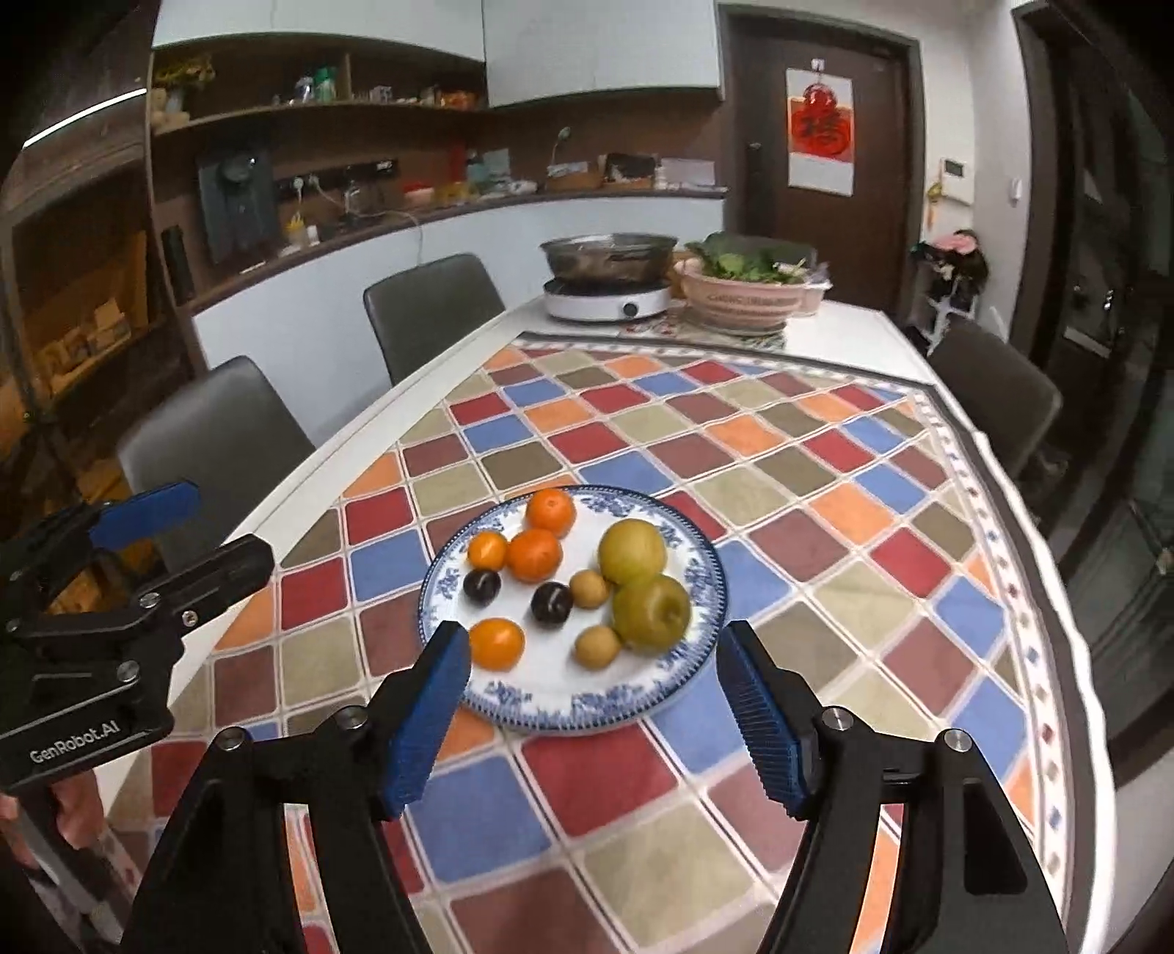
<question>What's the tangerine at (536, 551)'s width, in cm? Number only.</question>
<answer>3.9</answer>
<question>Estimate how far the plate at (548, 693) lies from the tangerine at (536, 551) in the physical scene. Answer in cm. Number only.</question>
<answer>10.0</answer>
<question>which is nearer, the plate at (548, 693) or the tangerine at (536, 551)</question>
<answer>plate</answer>
